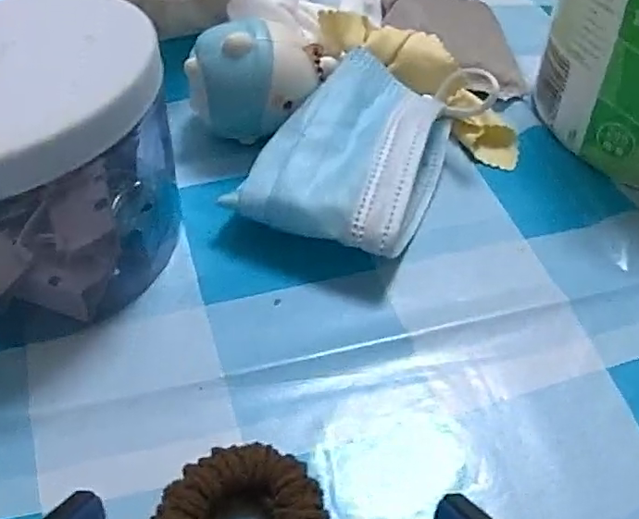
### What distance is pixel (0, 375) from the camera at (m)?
0.187 m

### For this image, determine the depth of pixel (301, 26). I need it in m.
0.273 m

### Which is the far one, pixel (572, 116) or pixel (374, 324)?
pixel (572, 116)

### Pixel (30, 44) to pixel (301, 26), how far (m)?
0.122 m

